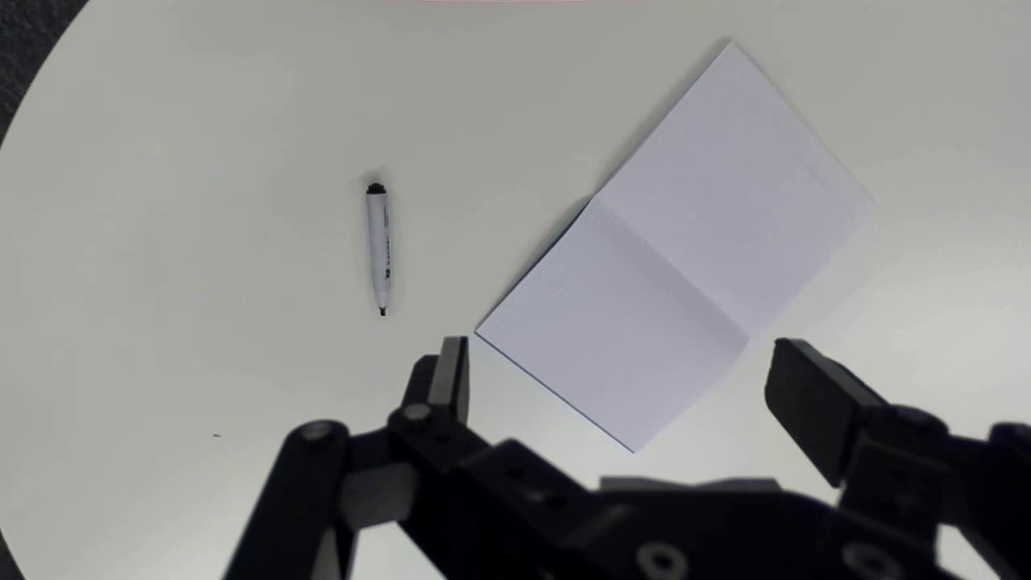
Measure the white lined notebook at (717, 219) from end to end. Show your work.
True size ≈ 34.6 cm
Endpoints: (562, 397), (803, 123)
Apparent size = √((803 - 562)² + (397 - 123)²) = 365 px
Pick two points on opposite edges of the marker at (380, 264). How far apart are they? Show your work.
True size ≈ 12.1 cm
Endpoints: (376, 183), (384, 315)
Apparent size = √((384 - 376)² + (315 - 183)²) = 132 px
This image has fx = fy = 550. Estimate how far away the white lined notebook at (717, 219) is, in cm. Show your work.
Depth = focal length · true size / apparent size = 550 · 34.6 / 365 = 52.1 cm
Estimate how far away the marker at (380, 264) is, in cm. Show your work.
Depth = focal length · true size / apparent size = 550 · 12.1 / 132 = 50.4 cm
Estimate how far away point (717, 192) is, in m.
0.516
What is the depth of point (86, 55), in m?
0.434
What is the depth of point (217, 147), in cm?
46.2
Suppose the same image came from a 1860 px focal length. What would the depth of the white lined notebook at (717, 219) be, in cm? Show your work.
Depth = focal length · true size / apparent size = 1860 · 34.6 / 365 = 176.3 cm
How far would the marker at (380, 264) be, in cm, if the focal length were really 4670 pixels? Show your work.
Depth = focal length · true size / apparent size = 4670 · 12.1 / 132 = 428.1 cm
